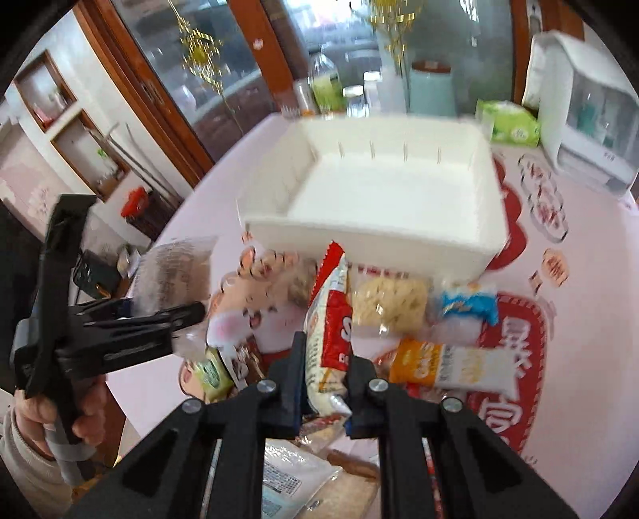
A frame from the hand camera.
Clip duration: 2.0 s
(1) Estimate the distance from the camera to the pale rice cake at column 387, row 308. I need it in cm. Digits only.
Solution: 23.7
(2) What's the z-distance of the red-and-white packet at column 332, row 319 from the camera in cm? Digits only.
Solution: 9.4
(3) What's the camera's distance to the green packet at column 212, row 373 in cm? Digits only.
Solution: 26.3
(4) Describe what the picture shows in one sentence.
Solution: Black grippers reach over a pink patterned table where assorted wrapped snacks lie in front of an empty white bin, with bottles and glass-paned doors behind.
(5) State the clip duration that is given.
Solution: The clip duration is 2.0 s.
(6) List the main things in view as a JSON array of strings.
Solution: ["white plastic bin", "wrapped snacks", "table with a printed cover", "black robot grippers", "hand", "bottles", "green tissue pack", "wall shelves", "glass-paned wooden doors"]
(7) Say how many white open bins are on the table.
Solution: There is one white open bin on the table.
